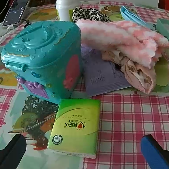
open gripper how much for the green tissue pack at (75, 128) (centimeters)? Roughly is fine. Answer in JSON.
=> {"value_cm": 5}
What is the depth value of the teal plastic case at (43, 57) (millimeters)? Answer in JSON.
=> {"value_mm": 113}
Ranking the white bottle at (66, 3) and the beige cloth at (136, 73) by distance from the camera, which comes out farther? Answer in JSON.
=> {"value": "white bottle"}
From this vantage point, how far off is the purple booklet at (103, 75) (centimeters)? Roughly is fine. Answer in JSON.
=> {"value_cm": 18}
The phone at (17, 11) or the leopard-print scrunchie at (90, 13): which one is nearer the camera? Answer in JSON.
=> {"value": "leopard-print scrunchie"}
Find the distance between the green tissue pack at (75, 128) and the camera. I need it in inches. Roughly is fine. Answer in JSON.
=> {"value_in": 5}
